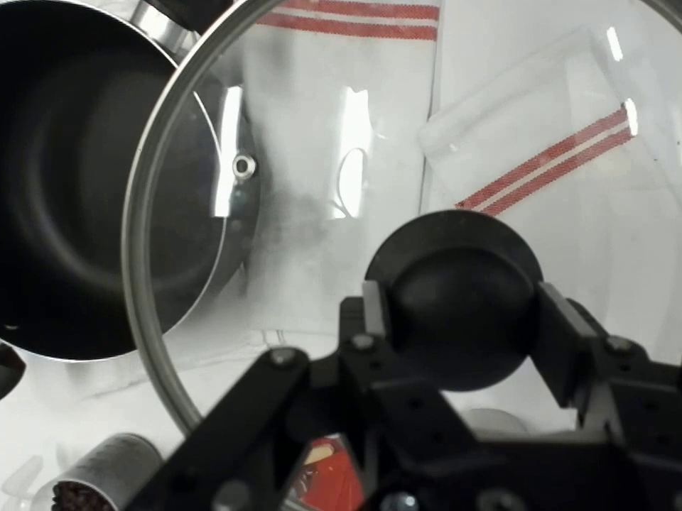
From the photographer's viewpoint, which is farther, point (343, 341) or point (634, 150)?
point (634, 150)

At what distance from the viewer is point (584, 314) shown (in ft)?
0.467

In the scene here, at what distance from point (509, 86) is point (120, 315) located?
373 millimetres

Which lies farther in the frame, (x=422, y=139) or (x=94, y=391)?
(x=94, y=391)

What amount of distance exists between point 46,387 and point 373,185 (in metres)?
0.378

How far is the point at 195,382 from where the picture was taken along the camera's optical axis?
19.32 inches

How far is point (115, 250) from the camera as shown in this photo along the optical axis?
47.6 centimetres

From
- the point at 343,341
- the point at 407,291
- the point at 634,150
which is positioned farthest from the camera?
the point at 634,150

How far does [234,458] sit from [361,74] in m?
0.368

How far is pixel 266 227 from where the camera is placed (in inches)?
17.66

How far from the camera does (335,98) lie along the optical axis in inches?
16.42

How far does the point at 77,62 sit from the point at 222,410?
42.7cm

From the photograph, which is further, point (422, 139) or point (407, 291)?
point (422, 139)

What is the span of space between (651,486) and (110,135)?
47.5 centimetres

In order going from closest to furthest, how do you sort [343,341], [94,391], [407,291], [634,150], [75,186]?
1. [343,341]
2. [407,291]
3. [634,150]
4. [75,186]
5. [94,391]

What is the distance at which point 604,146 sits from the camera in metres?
0.396

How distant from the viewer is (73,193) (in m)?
0.473

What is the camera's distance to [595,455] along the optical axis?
0.302 feet

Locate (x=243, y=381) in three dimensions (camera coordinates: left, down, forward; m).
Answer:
(0.021, 0.027, 0.111)

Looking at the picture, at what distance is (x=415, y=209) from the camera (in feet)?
1.402

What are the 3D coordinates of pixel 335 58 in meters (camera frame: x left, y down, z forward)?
(0.004, -0.155, 0.410)

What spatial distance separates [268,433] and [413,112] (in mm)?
353

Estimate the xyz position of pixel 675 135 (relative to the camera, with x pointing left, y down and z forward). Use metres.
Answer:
(-0.253, -0.091, 0.387)
